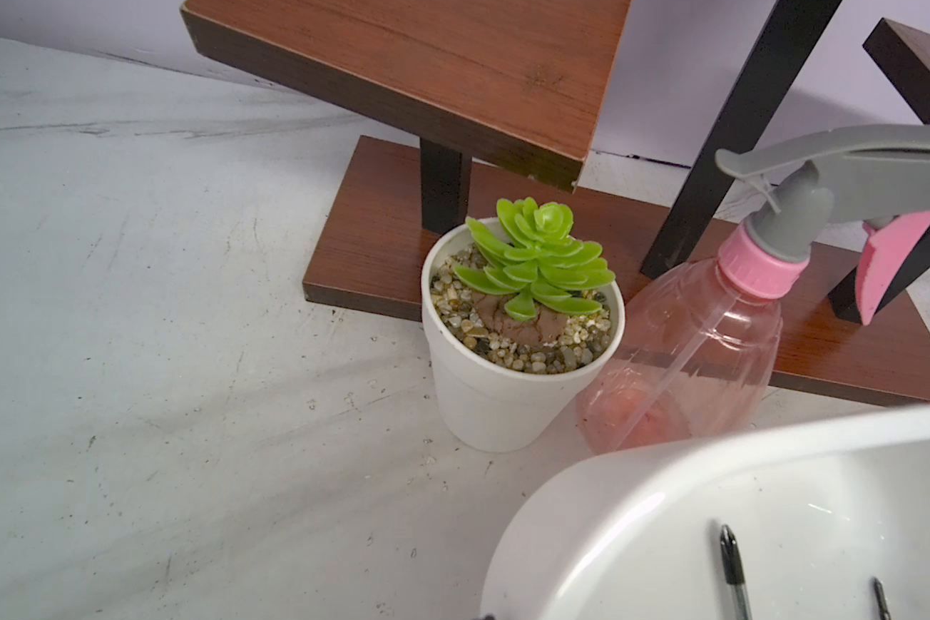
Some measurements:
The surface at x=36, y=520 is 0 mm above the work surface.
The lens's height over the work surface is 239 mm.
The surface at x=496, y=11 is 160 mm above the work surface.
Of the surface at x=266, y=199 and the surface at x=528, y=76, the surface at x=266, y=199 is lower.
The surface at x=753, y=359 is 96 mm above the work surface.
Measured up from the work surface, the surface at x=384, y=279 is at 17 mm.
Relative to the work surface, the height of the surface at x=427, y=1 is 159 mm.
